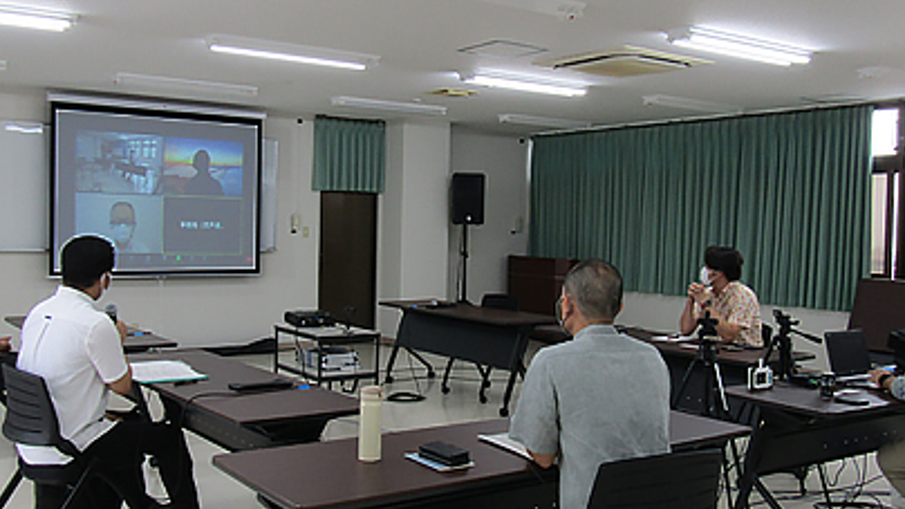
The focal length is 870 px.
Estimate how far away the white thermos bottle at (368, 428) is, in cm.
260.5
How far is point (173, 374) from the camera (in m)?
3.85
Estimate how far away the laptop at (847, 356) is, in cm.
432.8
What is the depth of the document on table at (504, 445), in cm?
282.8
